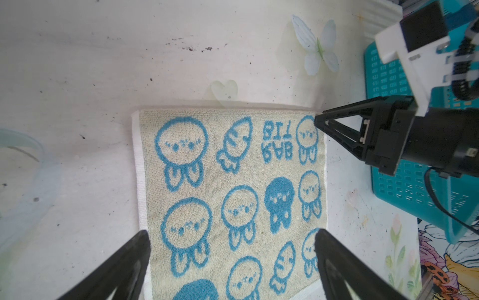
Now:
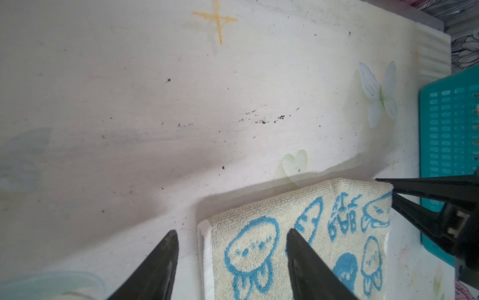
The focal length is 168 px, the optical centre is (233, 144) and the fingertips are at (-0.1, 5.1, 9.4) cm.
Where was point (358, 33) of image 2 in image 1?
out of view
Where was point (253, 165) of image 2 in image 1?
[181, 83]
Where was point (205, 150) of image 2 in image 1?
[134, 62]
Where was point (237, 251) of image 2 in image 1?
[167, 143]
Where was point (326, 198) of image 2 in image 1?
[255, 119]
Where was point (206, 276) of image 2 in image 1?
[136, 152]
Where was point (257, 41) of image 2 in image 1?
out of view
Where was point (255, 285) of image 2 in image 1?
[186, 178]
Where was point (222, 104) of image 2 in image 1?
[149, 28]
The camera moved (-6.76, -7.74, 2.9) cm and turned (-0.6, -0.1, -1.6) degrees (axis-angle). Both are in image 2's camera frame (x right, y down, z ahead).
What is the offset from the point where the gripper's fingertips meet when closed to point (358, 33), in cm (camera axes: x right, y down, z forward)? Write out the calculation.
Match in image 1: out of view, so can't triangulate
Depth by eye ≈ 21.1 cm
Right of the camera ≈ 15.8 cm
Down from the camera ≈ -13.0 cm
From the fingertips = (right, down, depth) - fingertips = (15.8, -13.0, 21.1) - (-0.1, 5.1, 9.4) = (15.9, -18.1, 11.7) cm
Between the fingers? no
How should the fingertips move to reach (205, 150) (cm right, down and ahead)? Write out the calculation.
Match in image 1: (134, 62)
Lens distortion: small
Corrected for the turn = (134, 62) rotated by (0.6, 0.1, 1.6) degrees = (136, 57)
Disparity in y = 57 - 150 = -93 px
Pixels from centre = 57 - 144 = -87 px
Depth = (focal length × move down - pixels from centre × move ahead) / disparity = (168 × (-7.74) - (-87) × 2.9) / (-93) = (-1300.32 - (-252.3)) / (-93) = -1048.02 / (-93) = 11.3 cm
Right of the camera = (x - centre x) × depth / focal length = (205 - 233) × 11.3 / 168 = -1.9 cm
Down from the camera = (y - centre y) × depth / focal length = (150 - 144) × 11.3 / 168 = 0.4 cm
From the fingertips = (right, down, depth) - fingertips = (-1.9, 0.4, 11.3) - (-0.1, 5.1, 9.4) = (-1.8, -4.7, 1.9) cm
Between the fingers? no
